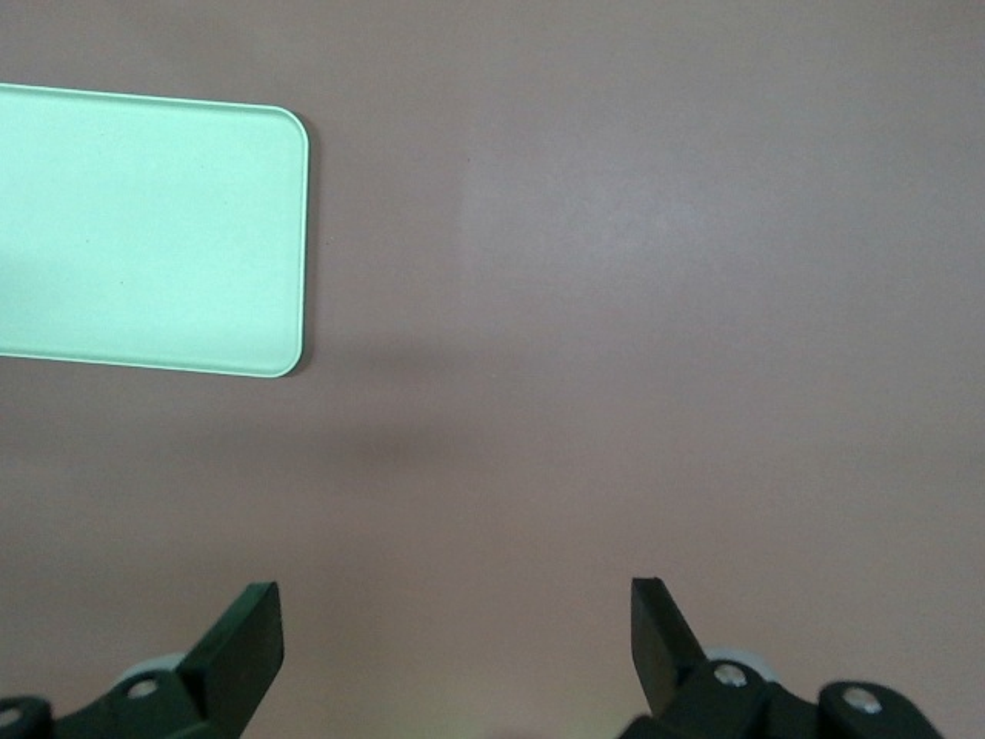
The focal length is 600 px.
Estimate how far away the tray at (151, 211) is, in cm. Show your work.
Real span ≈ 26.6 cm
Opposite edges: (138, 366), (160, 99)
Span in the image = √((160 - 138)² + (366 - 99)²) = 268 px
Depth = focal length · real span / span in the image = 600 · 26.6 / 268 = 59.6 cm
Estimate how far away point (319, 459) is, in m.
0.636
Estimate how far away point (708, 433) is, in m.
0.619
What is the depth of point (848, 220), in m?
0.579
